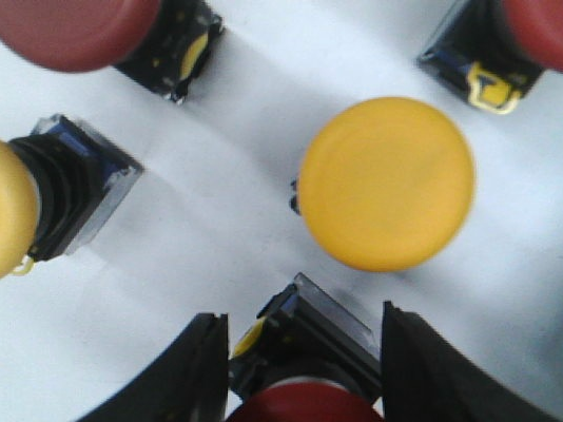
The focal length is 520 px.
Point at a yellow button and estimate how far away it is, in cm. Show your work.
Location: (385, 179)
Endpoints: (323, 247), (450, 120)
Span in the image = sqrt((450 - 323)^2 + (247 - 120)^2) = 180 px
Physical span ≈ 3.8 cm
Depth = focal length * physical span / span in the image = 520 * 3.8 / 180 = 11.0 cm
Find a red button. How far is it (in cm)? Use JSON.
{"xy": [69, 36], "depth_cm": 10.5}
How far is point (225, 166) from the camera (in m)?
0.185
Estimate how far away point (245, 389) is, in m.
0.137
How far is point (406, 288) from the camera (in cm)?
19.3
